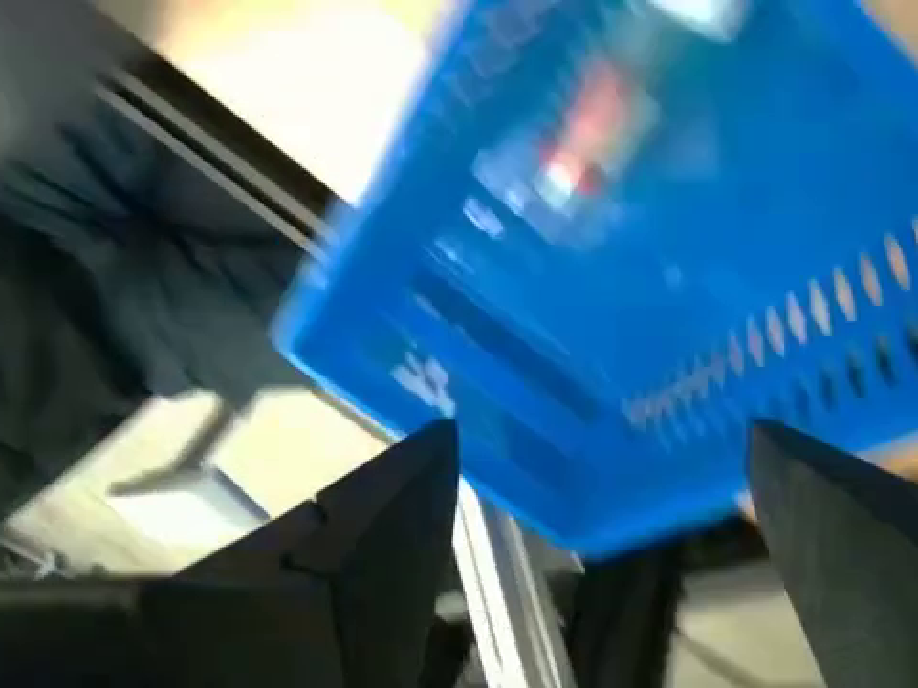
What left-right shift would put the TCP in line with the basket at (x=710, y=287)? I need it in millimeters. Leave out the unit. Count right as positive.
+34
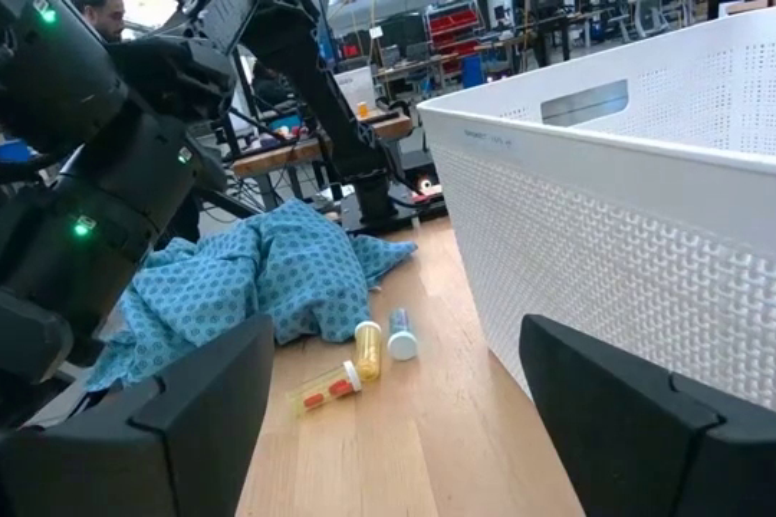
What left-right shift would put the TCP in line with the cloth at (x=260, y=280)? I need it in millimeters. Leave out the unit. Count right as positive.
-118
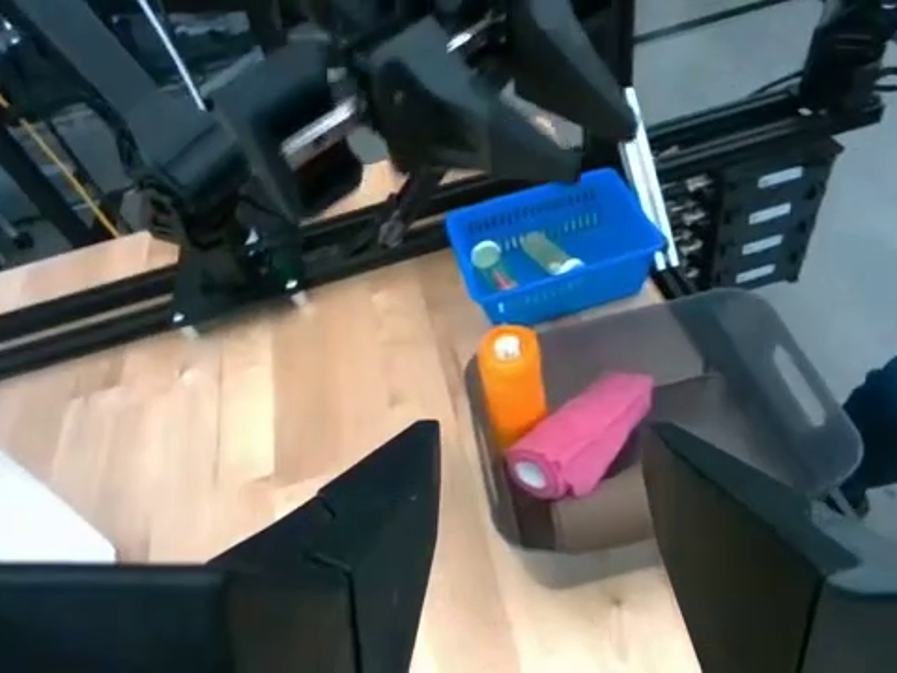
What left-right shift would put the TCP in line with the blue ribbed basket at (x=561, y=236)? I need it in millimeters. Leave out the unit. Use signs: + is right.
+55
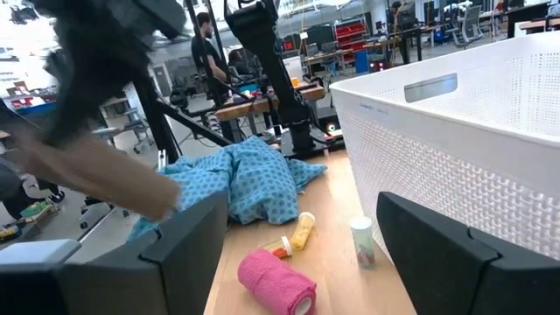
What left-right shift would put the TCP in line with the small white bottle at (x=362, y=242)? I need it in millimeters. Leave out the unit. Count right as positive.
+88
